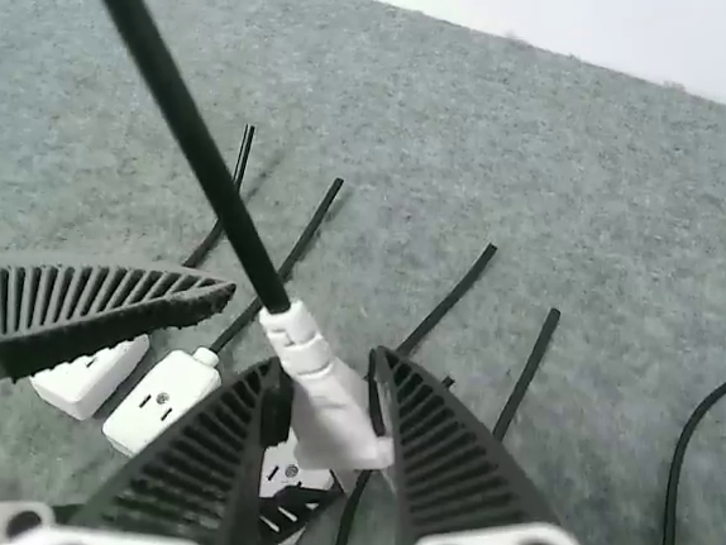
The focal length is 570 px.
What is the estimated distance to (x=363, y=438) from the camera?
0.119 metres

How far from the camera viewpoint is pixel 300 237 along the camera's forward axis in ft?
1.103

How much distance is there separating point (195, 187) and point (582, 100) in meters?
0.276

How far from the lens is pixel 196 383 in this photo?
0.871 feet

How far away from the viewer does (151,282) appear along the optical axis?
0.469 feet

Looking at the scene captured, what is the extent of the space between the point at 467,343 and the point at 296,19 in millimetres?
306

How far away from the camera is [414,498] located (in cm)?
8.5

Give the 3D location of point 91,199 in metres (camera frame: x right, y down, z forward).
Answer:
(-0.166, -0.045, 0.349)

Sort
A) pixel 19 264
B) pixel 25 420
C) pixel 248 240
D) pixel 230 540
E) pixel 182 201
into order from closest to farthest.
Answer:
pixel 230 540 → pixel 248 240 → pixel 19 264 → pixel 25 420 → pixel 182 201

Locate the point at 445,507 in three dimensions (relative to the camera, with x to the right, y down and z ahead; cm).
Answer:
(1.2, 3.3, 8.2)

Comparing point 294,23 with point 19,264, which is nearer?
point 19,264

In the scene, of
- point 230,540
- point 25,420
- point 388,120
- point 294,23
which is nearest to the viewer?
point 230,540

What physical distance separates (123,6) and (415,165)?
0.306m

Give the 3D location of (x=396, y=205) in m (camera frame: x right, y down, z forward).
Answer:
(0.021, -0.041, 0.351)

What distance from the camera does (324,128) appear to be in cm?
38.8

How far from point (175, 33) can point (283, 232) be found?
218mm

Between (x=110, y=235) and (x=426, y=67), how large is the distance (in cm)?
25.3

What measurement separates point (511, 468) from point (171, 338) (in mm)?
244

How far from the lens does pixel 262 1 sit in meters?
0.469

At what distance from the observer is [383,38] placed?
17.47 inches

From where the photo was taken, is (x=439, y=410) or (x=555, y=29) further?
(x=555, y=29)

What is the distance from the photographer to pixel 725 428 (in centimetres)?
27.7

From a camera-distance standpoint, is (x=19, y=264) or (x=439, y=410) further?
(x=19, y=264)
